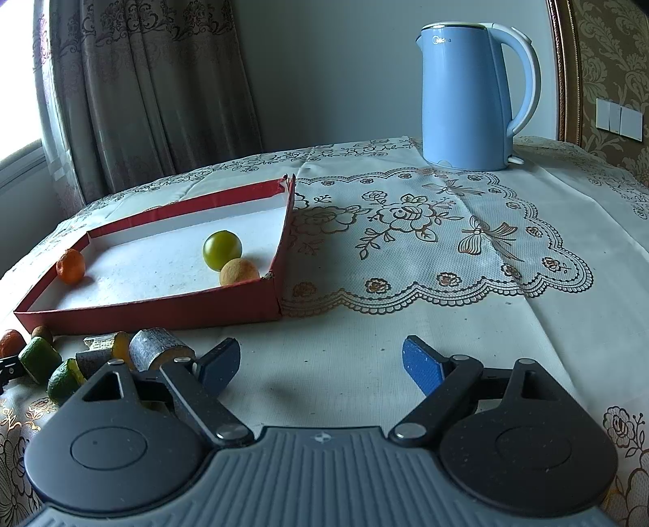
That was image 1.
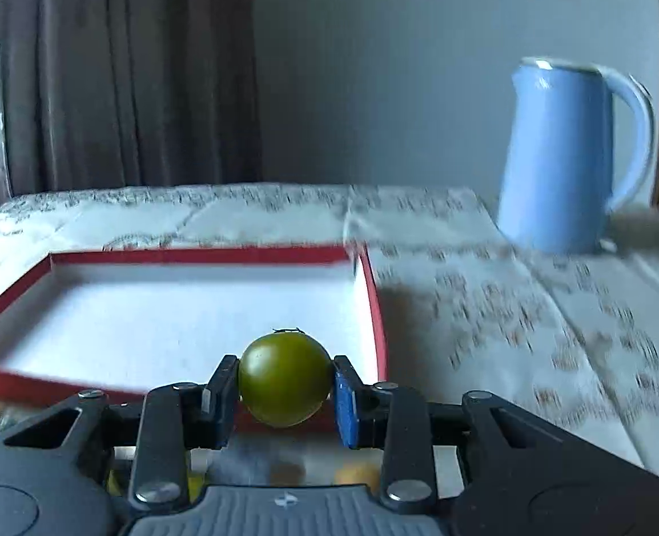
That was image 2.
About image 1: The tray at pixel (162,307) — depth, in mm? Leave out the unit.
183
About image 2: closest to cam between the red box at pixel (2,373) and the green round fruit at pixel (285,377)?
green round fruit
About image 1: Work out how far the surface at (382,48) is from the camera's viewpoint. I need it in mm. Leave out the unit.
855
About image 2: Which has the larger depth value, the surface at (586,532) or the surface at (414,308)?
surface at (414,308)
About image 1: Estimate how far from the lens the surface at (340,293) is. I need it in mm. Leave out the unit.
214
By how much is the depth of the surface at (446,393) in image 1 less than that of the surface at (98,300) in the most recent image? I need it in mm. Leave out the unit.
281
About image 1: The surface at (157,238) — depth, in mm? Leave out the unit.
340
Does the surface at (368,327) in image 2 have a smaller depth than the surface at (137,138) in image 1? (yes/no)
Yes
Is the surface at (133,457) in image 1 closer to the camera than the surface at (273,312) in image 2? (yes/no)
Yes
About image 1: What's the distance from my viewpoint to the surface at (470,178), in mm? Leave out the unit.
365
